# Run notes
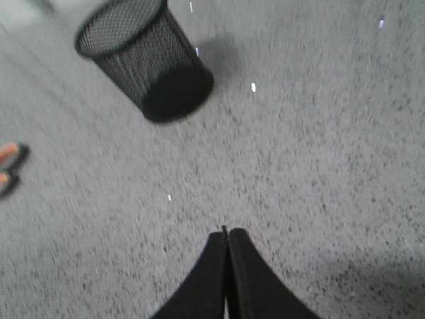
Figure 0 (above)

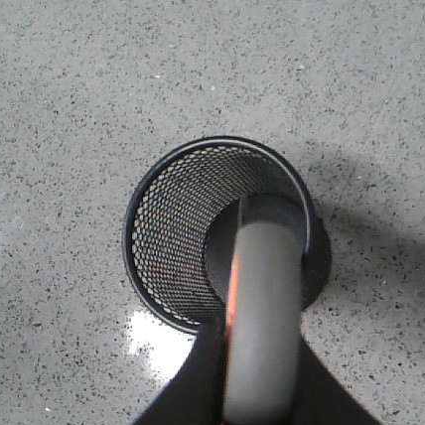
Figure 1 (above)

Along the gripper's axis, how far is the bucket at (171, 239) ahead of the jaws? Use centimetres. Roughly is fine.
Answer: 14 cm
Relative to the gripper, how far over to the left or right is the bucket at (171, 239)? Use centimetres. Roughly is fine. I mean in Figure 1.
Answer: left 4 cm
